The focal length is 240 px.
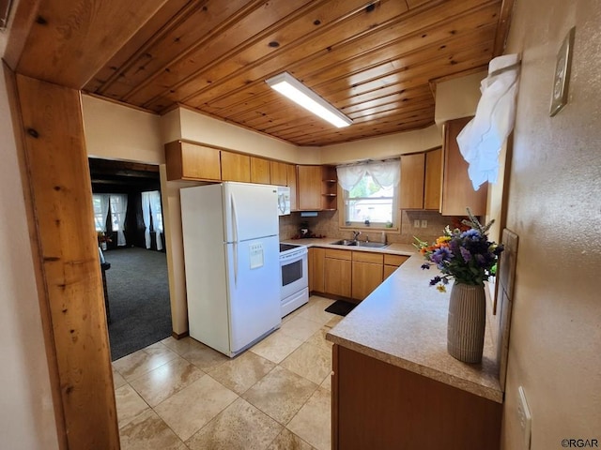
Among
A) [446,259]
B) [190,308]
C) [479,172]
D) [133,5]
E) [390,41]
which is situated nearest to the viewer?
[133,5]

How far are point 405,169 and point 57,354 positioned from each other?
3.47 meters

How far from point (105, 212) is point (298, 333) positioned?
908 cm

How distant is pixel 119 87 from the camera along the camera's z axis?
6.27 ft

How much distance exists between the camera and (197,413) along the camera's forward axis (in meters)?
1.73

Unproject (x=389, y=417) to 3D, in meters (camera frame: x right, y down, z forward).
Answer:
(0.39, 0.85, 1.05)

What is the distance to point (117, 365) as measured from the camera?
228 centimetres

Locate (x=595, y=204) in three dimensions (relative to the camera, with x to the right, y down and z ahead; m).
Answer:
(0.38, -0.03, 0.30)

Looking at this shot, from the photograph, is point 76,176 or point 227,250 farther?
point 227,250

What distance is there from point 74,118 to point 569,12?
4.94ft

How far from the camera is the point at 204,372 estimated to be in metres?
2.16

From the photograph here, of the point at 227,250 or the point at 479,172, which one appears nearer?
the point at 479,172

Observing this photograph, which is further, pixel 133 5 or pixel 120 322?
pixel 120 322

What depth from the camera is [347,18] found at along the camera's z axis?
1.24m

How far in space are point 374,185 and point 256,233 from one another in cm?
224

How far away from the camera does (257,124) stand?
283 cm

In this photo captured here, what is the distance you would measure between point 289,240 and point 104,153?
2.74 metres

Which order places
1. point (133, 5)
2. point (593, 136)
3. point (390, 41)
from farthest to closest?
point (390, 41)
point (133, 5)
point (593, 136)

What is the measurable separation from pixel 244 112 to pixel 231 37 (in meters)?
1.15

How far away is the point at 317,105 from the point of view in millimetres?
2154

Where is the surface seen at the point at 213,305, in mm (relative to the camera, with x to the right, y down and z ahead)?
(-887, 820, 2436)

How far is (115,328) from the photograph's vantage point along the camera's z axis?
117 inches

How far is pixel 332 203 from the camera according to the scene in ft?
13.7
